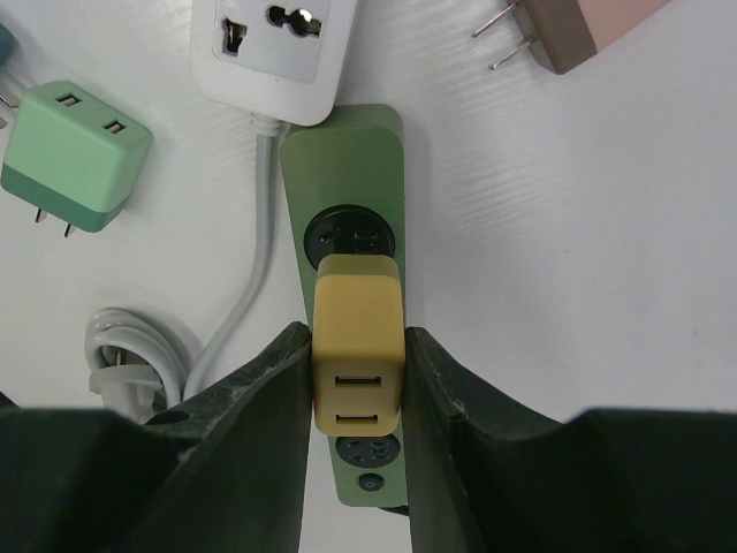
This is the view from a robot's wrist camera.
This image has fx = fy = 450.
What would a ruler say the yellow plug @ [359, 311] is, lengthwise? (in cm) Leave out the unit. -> 5.7
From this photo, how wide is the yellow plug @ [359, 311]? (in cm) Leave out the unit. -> 2.5
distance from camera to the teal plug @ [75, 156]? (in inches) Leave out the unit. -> 6.6
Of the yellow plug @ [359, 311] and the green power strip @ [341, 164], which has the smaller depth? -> yellow plug
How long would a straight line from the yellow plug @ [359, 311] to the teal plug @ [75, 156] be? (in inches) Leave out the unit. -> 5.0
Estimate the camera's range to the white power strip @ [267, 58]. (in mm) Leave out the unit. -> 142
